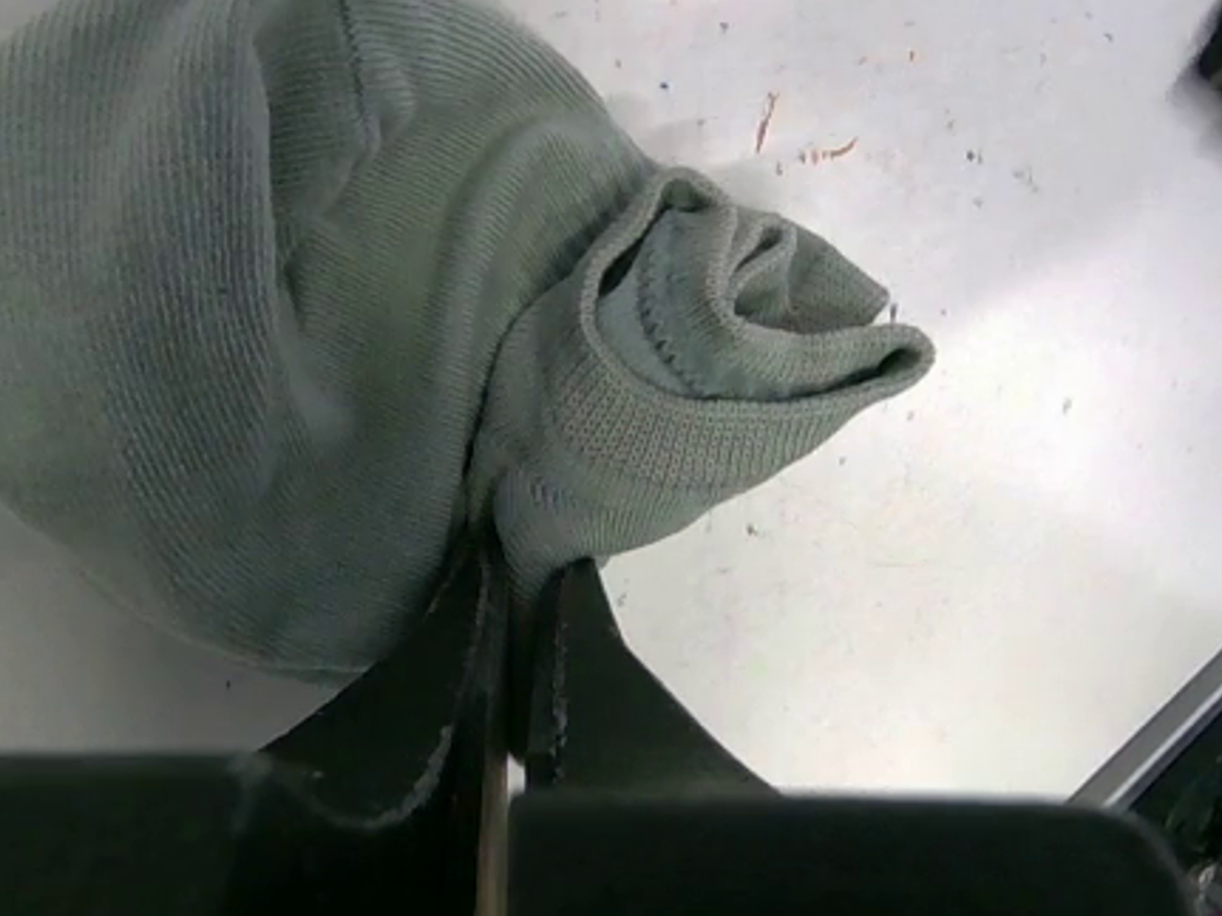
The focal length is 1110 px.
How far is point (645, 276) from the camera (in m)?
0.132
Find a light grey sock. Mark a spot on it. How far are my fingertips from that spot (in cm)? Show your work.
Where the fingertips would meet: at (538, 570), depth ≈ 14.9 cm
Light grey sock: at (299, 276), depth ≈ 11.6 cm
Forward = object depth - fingertip depth = 11.6 - 14.9 = -3.3 cm
Right of the fingertips ≈ -2.4 cm
Down from the fingertips ≈ -3.5 cm
Total distance = √(forward² + right² + down²) = √((-3.3)² + (-2.4)² + (-3.5)²) = 5.4 cm
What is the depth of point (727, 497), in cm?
13.6
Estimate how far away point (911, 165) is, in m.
0.193
